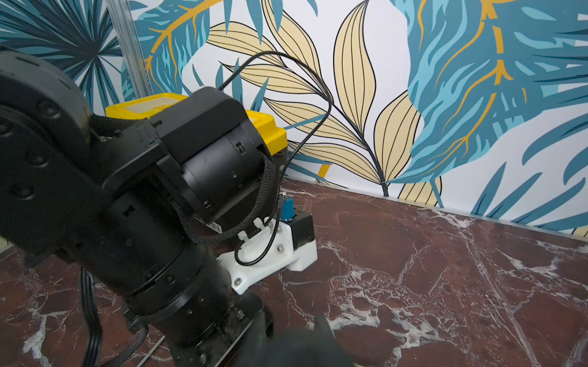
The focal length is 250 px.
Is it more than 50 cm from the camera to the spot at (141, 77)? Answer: Yep.
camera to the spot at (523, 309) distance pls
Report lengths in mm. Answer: 342 mm.
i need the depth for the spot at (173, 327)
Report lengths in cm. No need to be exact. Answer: 16 cm.
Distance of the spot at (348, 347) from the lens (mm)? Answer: 303 mm.
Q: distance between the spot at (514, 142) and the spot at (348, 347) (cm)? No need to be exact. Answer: 43 cm.
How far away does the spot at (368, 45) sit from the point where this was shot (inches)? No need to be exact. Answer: 18 in.
